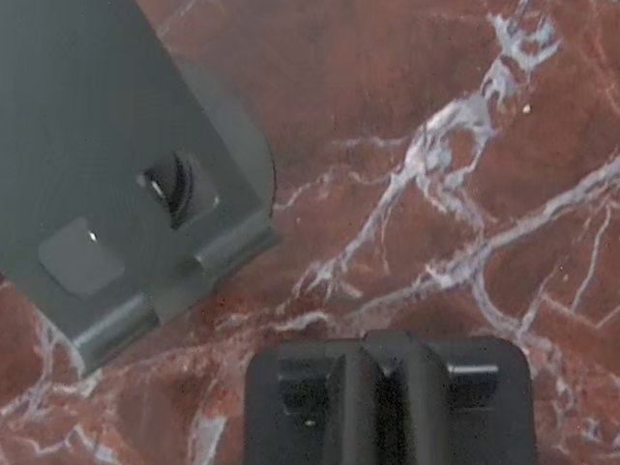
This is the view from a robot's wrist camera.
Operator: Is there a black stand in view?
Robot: Yep
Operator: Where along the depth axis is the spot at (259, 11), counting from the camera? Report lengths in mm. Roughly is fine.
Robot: 236 mm
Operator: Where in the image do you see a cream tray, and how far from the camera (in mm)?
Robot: I don't see any cream tray in this image.
